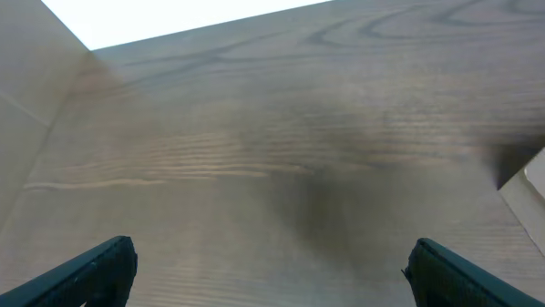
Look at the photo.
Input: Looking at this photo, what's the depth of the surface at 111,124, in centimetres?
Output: 53.7 cm.
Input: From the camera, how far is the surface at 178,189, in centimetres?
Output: 42.8 cm.
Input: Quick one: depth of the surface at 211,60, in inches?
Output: 21.7 in.
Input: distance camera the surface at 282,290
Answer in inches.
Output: 13.0 in.
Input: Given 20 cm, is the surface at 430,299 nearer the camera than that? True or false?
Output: True.
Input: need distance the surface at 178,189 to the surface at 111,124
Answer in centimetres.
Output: 22.0 cm.
